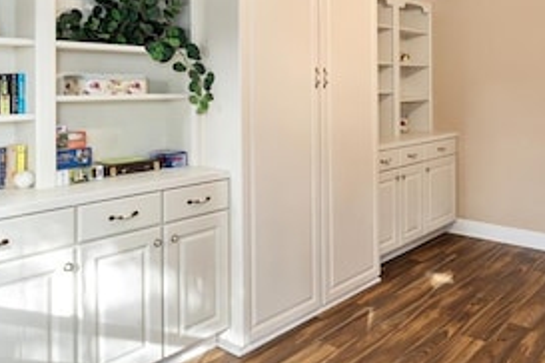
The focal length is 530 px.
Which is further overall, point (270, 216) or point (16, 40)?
point (270, 216)

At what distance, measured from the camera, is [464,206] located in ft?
14.9

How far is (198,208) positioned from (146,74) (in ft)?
2.72

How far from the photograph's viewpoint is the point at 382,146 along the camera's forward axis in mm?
3722

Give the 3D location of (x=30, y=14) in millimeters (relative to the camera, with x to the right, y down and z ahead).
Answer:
(-1025, -733, 2357)

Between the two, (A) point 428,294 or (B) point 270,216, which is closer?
(B) point 270,216

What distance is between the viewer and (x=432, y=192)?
4234 mm

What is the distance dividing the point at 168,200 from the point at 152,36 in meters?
0.83

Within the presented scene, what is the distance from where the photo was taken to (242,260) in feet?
9.26

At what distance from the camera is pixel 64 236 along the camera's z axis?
2.26 meters

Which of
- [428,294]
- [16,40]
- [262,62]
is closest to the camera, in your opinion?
[16,40]

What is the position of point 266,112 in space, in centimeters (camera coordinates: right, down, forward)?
(-2, -37, 279)

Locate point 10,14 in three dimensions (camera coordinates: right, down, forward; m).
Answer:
(-1.16, -0.77, 2.47)

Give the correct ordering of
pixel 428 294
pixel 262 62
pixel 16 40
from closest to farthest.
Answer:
pixel 16 40 < pixel 262 62 < pixel 428 294

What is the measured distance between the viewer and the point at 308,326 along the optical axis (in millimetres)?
3140

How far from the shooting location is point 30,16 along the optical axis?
2358mm

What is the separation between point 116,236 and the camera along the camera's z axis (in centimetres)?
242

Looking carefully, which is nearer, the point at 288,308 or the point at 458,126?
the point at 288,308

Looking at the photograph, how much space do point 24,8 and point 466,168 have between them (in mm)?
3518

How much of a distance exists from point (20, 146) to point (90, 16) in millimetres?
672

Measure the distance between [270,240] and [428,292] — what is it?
1.23 meters

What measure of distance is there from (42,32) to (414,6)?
3.04m

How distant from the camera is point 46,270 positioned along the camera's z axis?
2234 millimetres
